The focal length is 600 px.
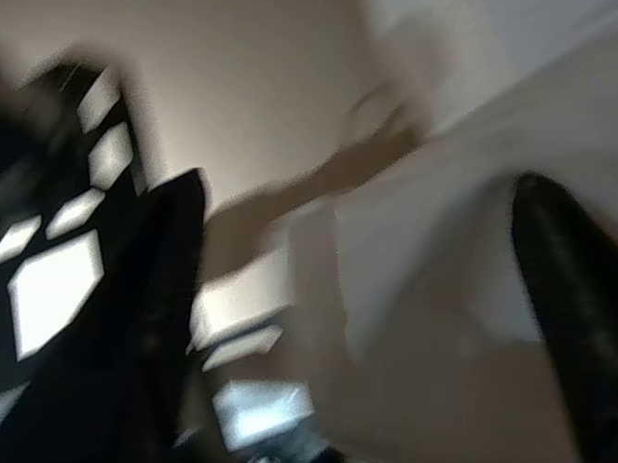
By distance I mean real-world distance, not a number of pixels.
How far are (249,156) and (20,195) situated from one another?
71.4cm

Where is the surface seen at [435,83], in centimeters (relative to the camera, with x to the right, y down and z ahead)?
(12.9, -15.1, 61.3)

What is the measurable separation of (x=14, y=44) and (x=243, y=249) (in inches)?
38.63

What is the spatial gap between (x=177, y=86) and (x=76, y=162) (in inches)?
34.27

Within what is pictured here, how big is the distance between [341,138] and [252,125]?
19.0cm

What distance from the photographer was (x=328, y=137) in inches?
41.65

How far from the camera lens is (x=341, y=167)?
103.5 cm

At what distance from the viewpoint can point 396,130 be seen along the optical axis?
1.004 metres

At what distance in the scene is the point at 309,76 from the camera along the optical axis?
3.648ft

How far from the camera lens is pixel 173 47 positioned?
4.258ft

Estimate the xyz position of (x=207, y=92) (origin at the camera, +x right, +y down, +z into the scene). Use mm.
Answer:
(-206, -281, 1216)

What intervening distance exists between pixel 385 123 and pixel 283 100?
0.701ft

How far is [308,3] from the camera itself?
116.9cm

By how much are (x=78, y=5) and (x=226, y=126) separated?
0.652 m

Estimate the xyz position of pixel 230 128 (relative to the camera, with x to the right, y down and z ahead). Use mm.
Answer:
(-151, -199, 1161)

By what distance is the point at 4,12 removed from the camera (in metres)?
1.654

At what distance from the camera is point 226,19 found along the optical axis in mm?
1251

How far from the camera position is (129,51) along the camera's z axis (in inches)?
53.42
